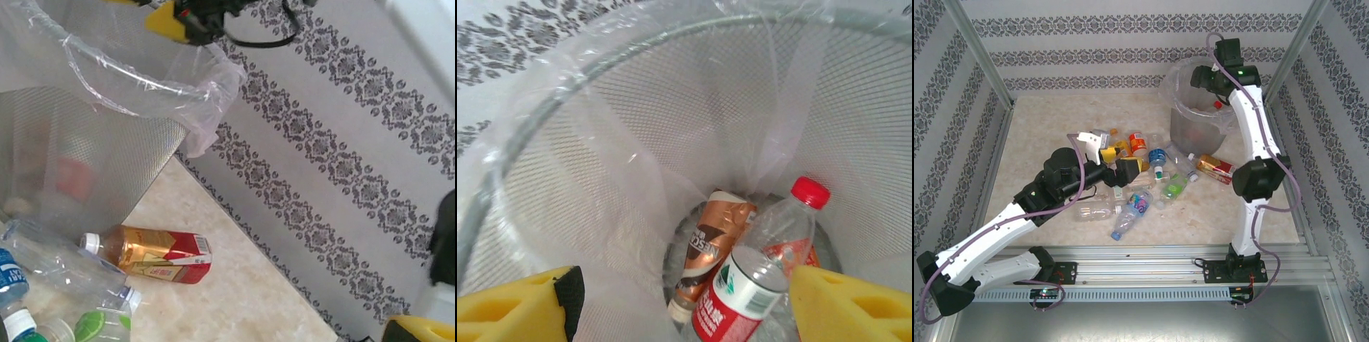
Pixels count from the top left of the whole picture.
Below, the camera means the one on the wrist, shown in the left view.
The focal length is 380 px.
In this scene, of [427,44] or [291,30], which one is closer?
[427,44]

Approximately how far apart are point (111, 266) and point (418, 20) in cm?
38.9

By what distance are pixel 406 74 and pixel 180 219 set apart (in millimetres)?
439

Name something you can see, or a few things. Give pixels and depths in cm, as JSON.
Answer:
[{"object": "bin", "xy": [23, 147], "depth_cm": 39.5}]

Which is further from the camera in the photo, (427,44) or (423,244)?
(423,244)

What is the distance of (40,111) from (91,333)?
0.230m

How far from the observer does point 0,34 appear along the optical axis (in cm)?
32.1

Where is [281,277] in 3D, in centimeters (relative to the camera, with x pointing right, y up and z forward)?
(10.0, -20.0, 71.0)

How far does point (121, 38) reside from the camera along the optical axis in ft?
1.795

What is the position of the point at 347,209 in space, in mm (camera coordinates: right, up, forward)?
(219, -72, 716)

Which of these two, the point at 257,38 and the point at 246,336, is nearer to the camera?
the point at 246,336

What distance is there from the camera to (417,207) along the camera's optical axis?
65.5cm

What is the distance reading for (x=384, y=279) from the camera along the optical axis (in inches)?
27.45

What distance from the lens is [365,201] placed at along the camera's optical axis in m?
0.698

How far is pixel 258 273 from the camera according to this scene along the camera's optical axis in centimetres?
68.2

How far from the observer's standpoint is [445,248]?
11.57 inches

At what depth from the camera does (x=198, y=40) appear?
1.344ft

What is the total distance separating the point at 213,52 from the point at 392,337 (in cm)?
47.2
